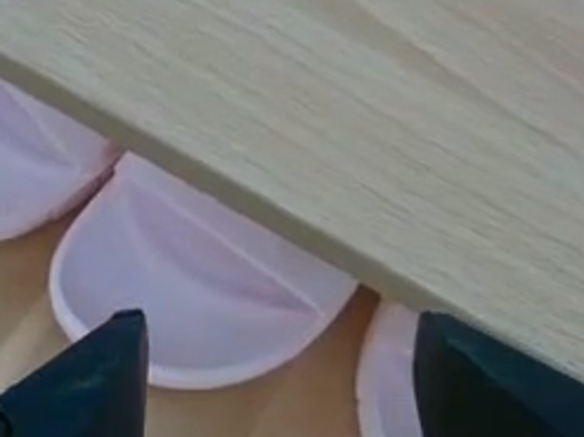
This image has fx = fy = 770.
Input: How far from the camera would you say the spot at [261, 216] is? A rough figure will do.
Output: 15 centimeters.
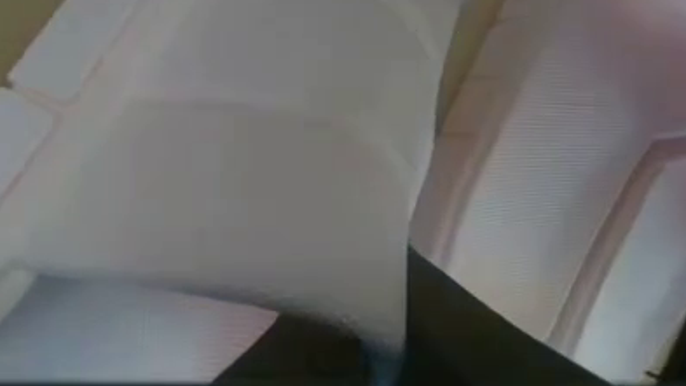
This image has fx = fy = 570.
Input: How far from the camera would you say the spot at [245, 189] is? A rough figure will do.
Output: 8 centimeters.
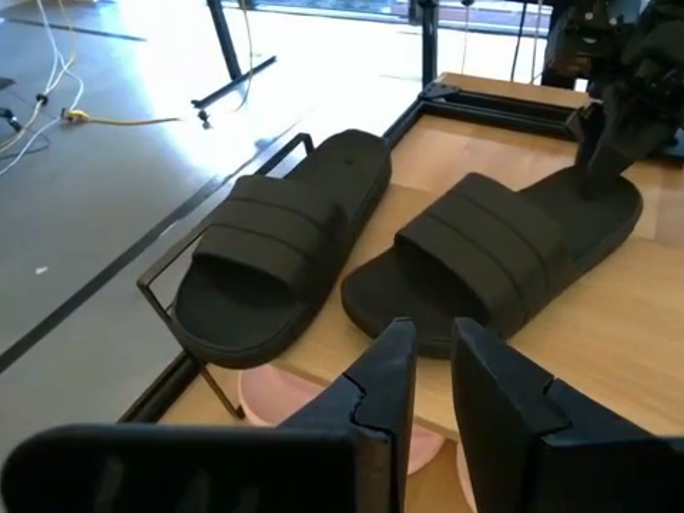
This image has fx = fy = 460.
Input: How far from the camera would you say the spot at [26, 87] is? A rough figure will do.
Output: 337 centimeters.
